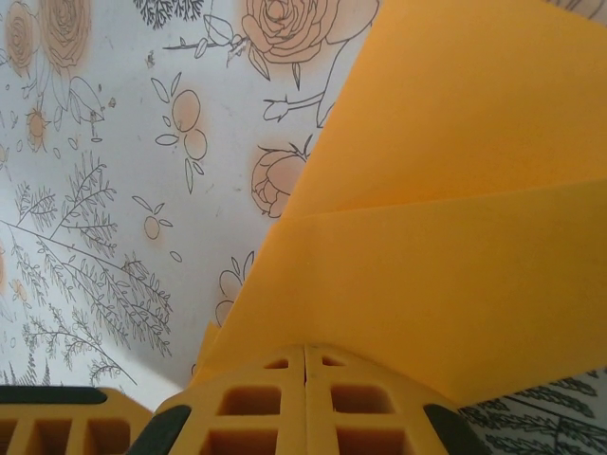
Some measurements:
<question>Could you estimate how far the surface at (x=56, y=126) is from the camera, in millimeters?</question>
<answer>about 154 millimeters</answer>
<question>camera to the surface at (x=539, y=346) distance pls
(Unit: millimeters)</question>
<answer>about 61 millimeters</answer>
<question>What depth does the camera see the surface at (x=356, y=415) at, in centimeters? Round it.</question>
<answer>about 6 centimeters</answer>
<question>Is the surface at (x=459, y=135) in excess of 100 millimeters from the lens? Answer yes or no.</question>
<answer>no</answer>
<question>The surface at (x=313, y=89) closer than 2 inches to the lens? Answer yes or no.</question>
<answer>no</answer>
